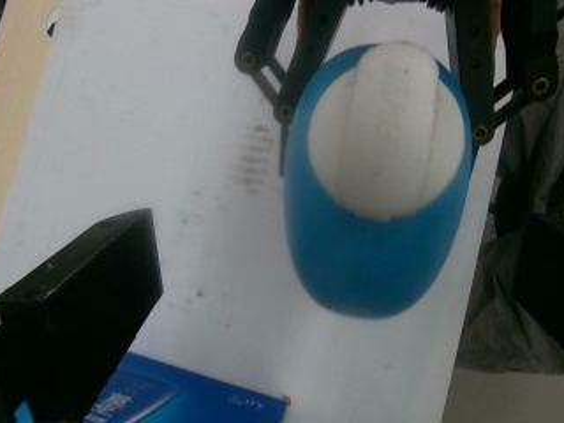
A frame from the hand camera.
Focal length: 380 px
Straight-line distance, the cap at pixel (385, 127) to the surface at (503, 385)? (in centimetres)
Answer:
About 115.7 centimetres.
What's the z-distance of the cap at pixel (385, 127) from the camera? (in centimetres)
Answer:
About 7.8 centimetres.
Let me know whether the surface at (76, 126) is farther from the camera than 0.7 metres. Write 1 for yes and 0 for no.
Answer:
0
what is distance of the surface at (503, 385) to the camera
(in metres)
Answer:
About 0.974 metres.
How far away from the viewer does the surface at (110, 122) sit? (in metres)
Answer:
About 0.429 metres.
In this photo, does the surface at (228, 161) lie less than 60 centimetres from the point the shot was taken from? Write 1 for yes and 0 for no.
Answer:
1
